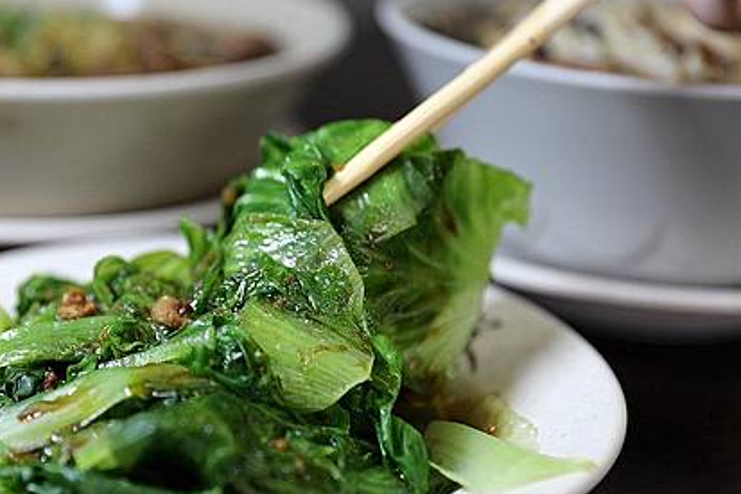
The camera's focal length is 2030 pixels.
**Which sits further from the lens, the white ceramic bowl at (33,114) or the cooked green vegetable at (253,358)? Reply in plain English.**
Of the cooked green vegetable at (253,358) and the white ceramic bowl at (33,114), the more distant from the viewpoint is the white ceramic bowl.

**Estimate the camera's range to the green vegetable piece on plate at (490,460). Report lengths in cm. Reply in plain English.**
The distance between the lens and the green vegetable piece on plate at (490,460) is 48.9cm.

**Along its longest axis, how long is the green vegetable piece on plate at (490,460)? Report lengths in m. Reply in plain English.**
The physical length of the green vegetable piece on plate at (490,460) comes to roughly 0.040m.

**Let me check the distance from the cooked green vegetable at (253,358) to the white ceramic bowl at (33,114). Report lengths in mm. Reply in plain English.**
Going straight from the cooked green vegetable at (253,358) to the white ceramic bowl at (33,114) covers 195mm.

